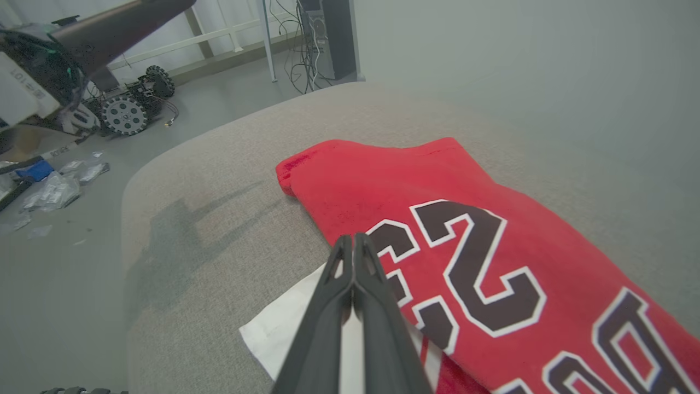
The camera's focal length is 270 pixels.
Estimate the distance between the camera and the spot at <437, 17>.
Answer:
Roughly 62.7 centimeters.
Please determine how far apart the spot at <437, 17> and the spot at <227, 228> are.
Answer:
Close to 68.4 centimeters.
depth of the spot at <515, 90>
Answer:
It's 57.1 centimeters away.
